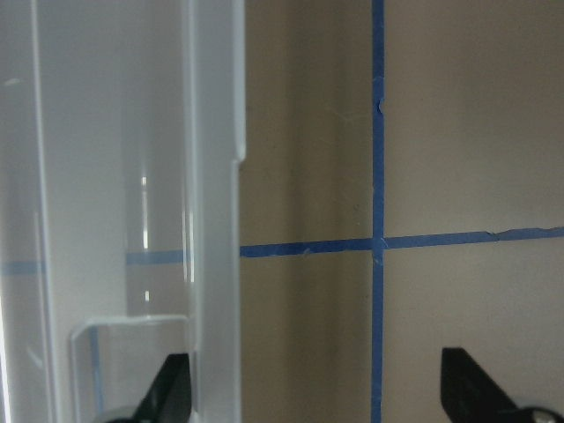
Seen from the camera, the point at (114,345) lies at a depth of 32.0 cm.
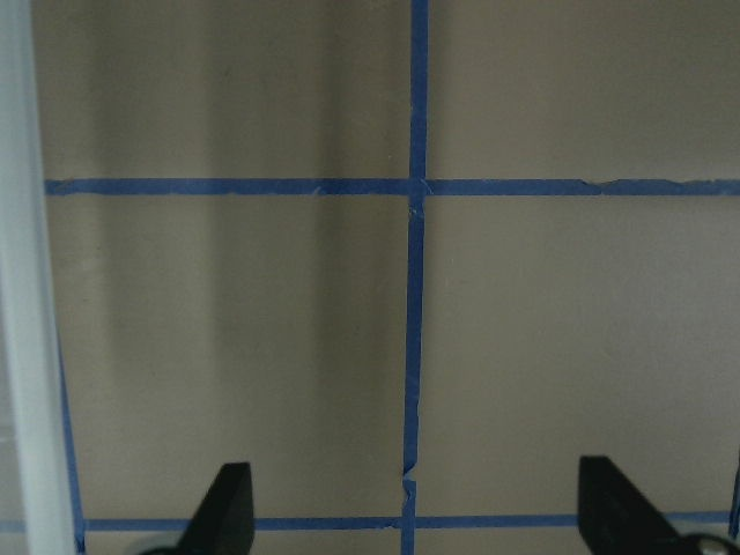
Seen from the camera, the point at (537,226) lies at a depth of 34.1 cm.
